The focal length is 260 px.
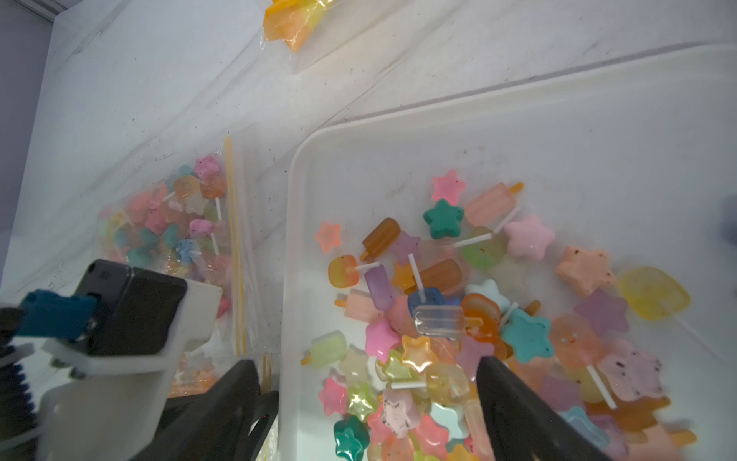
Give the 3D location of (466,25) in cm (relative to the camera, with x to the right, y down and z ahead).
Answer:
(7.3, -13.0, 18.1)

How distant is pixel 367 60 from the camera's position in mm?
207

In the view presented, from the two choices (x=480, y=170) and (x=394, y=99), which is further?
(x=394, y=99)

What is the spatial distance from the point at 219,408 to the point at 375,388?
120 millimetres

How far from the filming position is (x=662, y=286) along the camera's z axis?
0.123 m

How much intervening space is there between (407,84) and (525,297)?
154mm

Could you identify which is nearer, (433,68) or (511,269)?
(511,269)

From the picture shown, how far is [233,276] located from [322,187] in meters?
0.106

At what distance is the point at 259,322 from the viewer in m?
0.212

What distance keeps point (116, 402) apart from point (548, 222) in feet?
0.721

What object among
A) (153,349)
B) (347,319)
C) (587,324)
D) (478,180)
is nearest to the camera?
(153,349)

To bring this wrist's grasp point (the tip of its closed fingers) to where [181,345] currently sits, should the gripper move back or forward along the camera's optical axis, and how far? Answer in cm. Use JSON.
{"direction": "forward", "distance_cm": 1.8}

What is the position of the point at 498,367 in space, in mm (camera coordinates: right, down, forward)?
(45, 44, 86)

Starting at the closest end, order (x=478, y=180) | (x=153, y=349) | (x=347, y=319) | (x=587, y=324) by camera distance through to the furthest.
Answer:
(x=153, y=349)
(x=587, y=324)
(x=478, y=180)
(x=347, y=319)

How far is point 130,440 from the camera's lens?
102 millimetres

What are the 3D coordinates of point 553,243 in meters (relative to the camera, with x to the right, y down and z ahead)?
(0.107, 0.010, 0.144)

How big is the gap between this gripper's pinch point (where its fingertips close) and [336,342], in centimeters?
9.4

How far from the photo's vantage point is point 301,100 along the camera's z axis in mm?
227

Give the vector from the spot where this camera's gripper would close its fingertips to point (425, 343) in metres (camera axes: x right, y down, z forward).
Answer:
(0.035, 0.012, 0.050)

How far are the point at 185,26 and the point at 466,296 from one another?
40.4cm

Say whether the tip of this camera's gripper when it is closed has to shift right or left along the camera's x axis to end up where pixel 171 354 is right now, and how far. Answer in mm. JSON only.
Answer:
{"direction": "left", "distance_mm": 82}

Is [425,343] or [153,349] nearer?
[153,349]

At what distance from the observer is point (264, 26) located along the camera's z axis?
0.191 m

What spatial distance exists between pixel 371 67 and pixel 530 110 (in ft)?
0.388

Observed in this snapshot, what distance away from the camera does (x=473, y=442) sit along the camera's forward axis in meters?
0.138

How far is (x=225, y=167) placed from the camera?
24.5 centimetres

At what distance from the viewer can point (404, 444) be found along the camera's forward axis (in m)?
0.153
